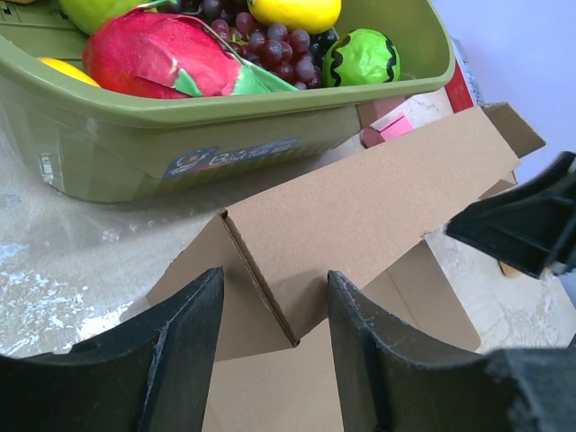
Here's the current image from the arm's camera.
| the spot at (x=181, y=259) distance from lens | 0.188 meters |
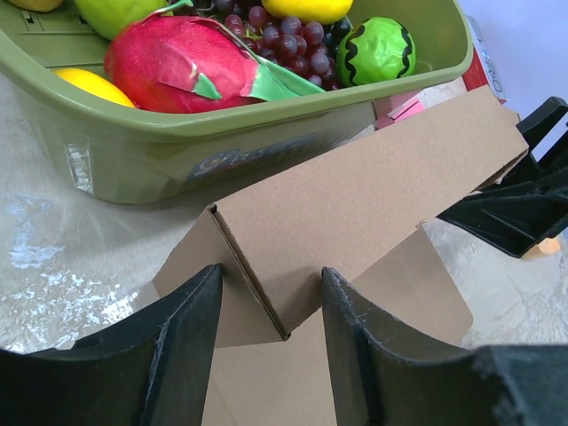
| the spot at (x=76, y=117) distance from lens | 0.141 meters |
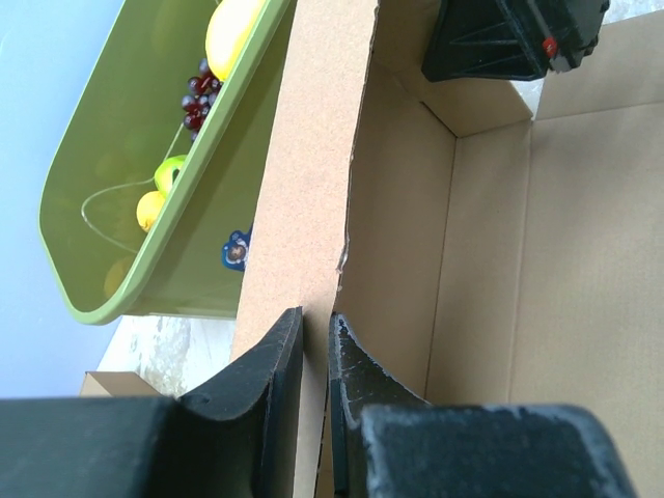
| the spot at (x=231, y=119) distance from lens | 0.266 meters |
